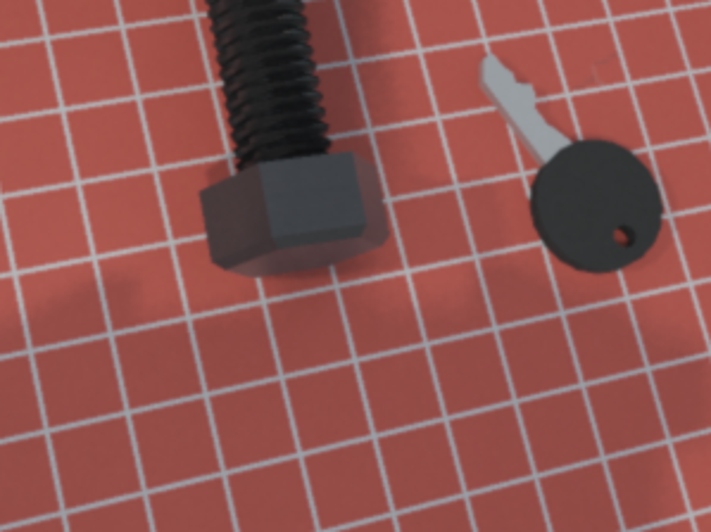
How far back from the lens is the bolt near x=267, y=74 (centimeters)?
20.8 centimeters
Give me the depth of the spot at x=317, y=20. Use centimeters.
23.2 centimeters
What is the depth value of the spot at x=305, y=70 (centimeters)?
21.2 centimeters
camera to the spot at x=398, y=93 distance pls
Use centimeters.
23.3 centimeters
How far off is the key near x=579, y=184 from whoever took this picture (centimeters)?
23.4 centimeters
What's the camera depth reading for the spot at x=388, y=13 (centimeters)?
23.5 centimeters
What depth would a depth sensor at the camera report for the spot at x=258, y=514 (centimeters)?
21.3 centimeters
